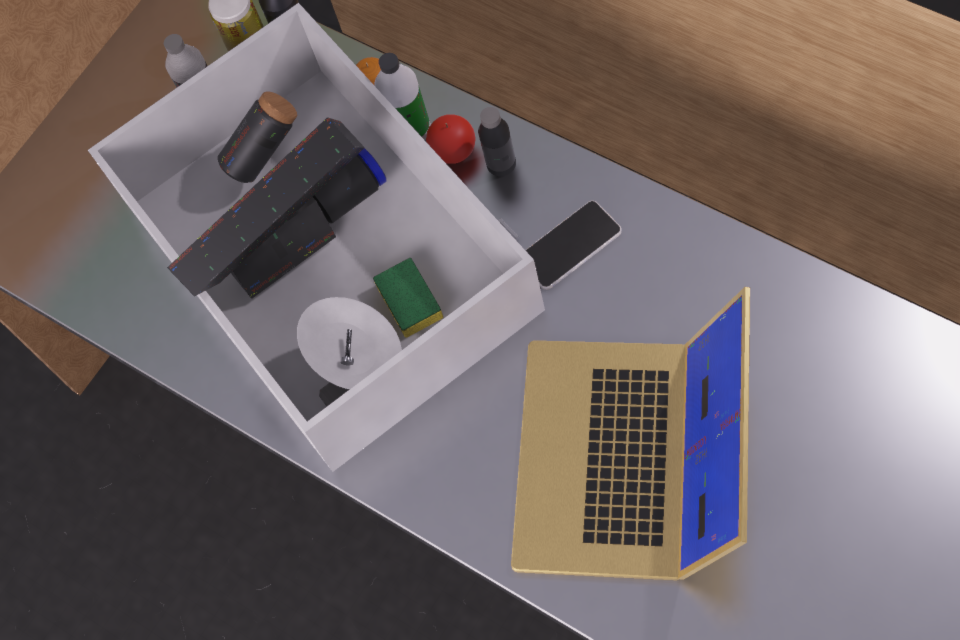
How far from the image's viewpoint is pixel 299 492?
2.85 m

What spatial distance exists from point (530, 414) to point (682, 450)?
0.742 ft

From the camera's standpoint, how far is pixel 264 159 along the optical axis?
231.7 cm

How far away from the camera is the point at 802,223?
282.4 cm

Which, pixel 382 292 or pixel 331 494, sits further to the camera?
pixel 331 494

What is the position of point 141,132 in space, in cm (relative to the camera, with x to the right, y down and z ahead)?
(-52.5, -29.1, 229.2)

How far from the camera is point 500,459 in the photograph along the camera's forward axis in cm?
214.6

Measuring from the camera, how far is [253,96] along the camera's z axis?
2.40 meters

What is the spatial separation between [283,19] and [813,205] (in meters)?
1.05

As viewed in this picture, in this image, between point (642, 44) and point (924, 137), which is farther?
point (642, 44)

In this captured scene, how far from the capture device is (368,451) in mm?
2178

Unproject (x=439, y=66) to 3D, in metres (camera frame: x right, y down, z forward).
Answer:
(-0.086, -0.540, 3.146)

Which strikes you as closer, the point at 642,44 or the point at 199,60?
the point at 199,60

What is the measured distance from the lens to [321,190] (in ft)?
7.50

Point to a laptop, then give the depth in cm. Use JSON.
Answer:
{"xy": [635, 453], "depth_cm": 210.8}

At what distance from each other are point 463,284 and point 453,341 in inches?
7.09

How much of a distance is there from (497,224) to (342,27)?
129.6 cm

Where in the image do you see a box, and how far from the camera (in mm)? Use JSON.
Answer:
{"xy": [266, 206], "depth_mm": 1999}

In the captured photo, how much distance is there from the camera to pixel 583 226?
2.27 metres
